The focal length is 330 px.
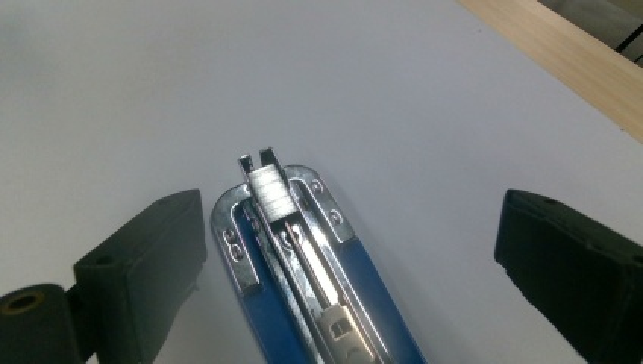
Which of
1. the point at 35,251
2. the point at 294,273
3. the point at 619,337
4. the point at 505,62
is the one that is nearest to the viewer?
the point at 619,337

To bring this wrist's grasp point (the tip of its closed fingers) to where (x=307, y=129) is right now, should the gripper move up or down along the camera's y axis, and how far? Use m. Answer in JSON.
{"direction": "up", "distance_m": 0.038}

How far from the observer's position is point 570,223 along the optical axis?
0.073 m

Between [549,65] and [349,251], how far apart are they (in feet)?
0.761

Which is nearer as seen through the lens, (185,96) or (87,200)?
(87,200)

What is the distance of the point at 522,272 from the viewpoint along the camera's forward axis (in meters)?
0.086

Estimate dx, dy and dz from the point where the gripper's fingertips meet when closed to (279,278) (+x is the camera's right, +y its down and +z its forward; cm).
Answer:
(-2.4, 2.7, 1.0)

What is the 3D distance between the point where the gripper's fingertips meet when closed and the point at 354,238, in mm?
34

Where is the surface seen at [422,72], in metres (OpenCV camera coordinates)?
(0.067, -0.072, 0.214)

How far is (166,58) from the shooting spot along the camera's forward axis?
21.7 cm

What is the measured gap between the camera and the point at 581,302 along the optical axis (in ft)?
0.229

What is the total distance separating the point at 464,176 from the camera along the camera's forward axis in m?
0.174

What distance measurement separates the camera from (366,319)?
4.35 inches

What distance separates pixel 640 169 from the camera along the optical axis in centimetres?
17.8

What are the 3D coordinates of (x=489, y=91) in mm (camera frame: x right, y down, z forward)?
(107, -57, 207)

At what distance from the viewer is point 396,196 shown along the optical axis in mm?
168

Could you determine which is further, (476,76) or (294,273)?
(476,76)

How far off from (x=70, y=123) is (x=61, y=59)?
0.060 meters

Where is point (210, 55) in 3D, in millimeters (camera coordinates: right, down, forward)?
(-74, -85, 219)

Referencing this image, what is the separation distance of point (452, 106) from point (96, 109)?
0.213 metres

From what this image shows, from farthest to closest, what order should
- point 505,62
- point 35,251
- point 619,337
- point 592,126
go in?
point 505,62 > point 592,126 > point 35,251 > point 619,337

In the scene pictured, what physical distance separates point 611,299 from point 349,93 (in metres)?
0.165

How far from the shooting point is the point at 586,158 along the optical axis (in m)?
0.182

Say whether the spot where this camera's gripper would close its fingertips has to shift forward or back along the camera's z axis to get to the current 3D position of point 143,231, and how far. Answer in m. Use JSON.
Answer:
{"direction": "back", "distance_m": 0.045}

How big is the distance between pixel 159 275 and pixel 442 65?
0.697 ft

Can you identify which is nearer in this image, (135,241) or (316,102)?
(135,241)

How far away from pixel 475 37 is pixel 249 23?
0.163 meters
